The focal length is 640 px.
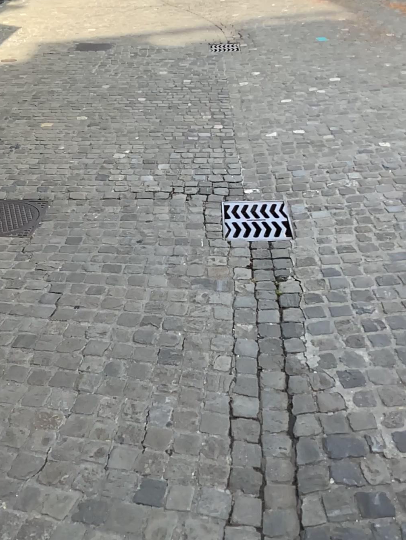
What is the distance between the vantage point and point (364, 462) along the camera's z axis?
2.03 m

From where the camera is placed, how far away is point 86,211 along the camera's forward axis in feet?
12.2

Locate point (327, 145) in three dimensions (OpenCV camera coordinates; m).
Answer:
(0.88, -0.89, 4.53)

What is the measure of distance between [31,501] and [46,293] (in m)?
1.18

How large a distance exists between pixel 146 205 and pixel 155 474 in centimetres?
204

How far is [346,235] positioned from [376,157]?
3.76 ft

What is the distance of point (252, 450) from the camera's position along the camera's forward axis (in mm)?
2101

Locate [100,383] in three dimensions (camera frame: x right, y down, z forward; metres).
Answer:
(-0.38, 0.42, 2.38)

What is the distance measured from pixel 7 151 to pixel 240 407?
3.07 meters

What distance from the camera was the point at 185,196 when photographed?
12.7 ft

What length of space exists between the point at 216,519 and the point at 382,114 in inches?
153

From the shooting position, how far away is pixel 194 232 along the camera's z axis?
11.4 ft

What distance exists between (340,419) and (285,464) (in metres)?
0.28

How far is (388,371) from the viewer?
2391mm

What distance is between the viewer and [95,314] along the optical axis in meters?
2.78

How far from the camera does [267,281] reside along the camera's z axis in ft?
9.87

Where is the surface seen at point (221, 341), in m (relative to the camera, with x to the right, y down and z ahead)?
(0.08, 0.29, 2.61)

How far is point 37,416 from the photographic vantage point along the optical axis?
221cm
